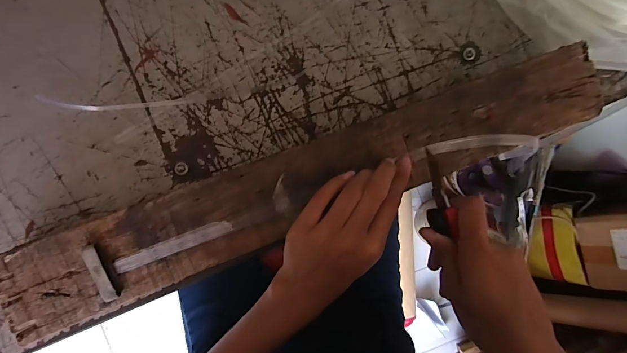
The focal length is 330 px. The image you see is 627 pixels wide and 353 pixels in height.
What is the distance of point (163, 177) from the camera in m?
0.300

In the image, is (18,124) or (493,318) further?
(18,124)

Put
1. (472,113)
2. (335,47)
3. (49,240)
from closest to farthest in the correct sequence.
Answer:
(49,240), (472,113), (335,47)

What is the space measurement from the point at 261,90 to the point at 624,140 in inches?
41.84

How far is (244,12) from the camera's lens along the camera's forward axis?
0.306 meters

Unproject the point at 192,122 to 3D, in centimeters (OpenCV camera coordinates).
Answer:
(-11.1, -4.9, 30.2)

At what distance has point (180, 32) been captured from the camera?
11.84 inches

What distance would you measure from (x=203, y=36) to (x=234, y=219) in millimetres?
172

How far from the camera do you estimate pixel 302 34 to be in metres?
0.312

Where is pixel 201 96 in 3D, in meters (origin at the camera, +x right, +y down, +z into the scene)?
(-0.103, -0.074, 0.303)

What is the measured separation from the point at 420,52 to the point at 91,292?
35.4 centimetres

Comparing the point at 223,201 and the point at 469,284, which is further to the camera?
the point at 223,201

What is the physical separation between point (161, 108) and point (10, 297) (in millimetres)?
182

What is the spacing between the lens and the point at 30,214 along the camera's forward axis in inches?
11.31

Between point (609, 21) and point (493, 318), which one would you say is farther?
point (609, 21)

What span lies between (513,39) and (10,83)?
47.3cm

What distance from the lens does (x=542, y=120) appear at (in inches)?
11.51

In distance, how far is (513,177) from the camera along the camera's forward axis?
1.017m

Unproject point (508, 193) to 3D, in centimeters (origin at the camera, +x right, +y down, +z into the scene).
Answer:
(59.1, 5.2, 100.1)

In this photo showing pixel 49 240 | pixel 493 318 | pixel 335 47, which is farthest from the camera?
pixel 335 47

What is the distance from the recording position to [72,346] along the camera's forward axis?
1.084m

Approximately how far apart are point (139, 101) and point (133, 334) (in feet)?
3.780

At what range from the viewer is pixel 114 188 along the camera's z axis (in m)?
0.295
